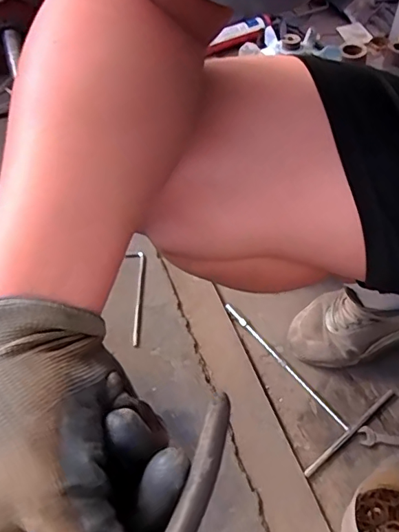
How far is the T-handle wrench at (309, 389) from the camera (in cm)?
75.4
